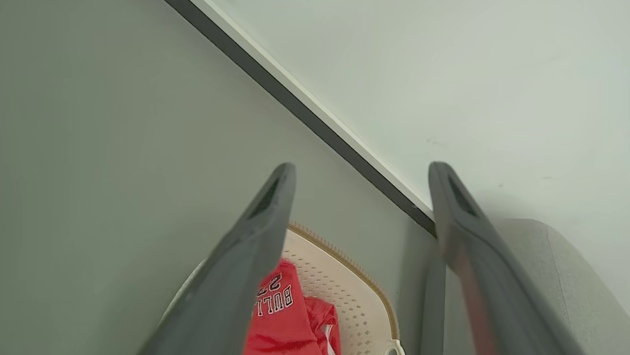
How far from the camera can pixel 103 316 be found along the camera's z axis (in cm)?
39.6

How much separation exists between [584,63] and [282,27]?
1.658ft

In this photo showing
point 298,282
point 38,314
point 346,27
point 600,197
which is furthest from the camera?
point 600,197

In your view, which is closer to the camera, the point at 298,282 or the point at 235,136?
the point at 298,282

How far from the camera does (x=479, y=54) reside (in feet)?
1.660

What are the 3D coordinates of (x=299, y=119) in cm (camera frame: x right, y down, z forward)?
(-3.3, -12.2, 70.5)

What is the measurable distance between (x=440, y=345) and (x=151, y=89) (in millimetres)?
640

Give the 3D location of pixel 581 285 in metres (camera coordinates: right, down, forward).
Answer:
(0.463, 0.192, 0.545)

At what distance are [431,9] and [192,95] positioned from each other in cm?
40.4

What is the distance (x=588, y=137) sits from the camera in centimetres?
56.5

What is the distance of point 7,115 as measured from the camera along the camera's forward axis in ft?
1.282

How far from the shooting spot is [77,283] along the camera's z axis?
0.391 metres

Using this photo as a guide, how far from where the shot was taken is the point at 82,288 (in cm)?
39.2

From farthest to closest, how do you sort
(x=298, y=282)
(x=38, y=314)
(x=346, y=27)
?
(x=346, y=27) > (x=298, y=282) > (x=38, y=314)

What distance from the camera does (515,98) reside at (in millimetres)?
545

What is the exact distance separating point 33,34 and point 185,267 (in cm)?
35.0

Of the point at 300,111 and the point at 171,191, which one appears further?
the point at 300,111

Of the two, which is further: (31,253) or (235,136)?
(235,136)

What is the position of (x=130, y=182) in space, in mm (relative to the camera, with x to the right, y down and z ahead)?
(-233, 5, 456)

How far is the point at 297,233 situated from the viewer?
0.432m

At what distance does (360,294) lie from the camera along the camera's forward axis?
0.499 meters

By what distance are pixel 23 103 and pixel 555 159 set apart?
33.39 inches

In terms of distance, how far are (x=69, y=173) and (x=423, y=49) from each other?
0.518 metres
